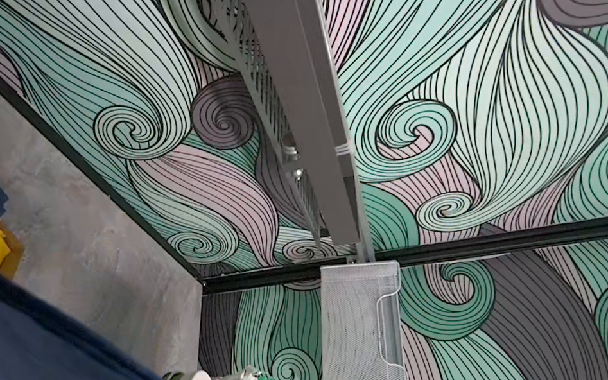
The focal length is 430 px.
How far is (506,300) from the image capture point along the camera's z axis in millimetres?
901

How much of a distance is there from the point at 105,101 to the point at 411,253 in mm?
673

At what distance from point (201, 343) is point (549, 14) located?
0.836m

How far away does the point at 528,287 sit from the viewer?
0.907m

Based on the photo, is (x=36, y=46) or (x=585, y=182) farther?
(x=585, y=182)

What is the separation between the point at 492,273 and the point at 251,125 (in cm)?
57.8

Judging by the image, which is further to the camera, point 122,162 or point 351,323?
point 351,323

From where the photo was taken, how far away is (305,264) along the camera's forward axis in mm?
1018

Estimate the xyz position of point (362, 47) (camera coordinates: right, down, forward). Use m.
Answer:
(0.064, -0.155, 0.590)

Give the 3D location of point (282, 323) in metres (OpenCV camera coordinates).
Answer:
(-0.052, 0.290, 0.970)

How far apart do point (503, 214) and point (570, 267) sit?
0.161 m

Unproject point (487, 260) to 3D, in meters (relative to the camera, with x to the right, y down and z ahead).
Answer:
(0.364, 0.143, 0.952)

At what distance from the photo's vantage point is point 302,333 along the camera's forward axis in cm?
94.8

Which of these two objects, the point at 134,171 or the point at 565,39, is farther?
the point at 134,171

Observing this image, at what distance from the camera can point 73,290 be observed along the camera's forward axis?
559 mm

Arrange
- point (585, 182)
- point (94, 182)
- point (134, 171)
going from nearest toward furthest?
point (94, 182)
point (134, 171)
point (585, 182)

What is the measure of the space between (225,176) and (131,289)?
24.8cm

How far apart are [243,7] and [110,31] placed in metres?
0.262

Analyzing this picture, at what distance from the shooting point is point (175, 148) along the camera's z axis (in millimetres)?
702

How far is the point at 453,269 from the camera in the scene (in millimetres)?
957

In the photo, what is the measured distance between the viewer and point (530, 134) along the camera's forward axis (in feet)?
2.408

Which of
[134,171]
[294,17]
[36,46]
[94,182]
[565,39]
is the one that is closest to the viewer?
[294,17]

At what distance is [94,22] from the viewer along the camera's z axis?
0.526 m
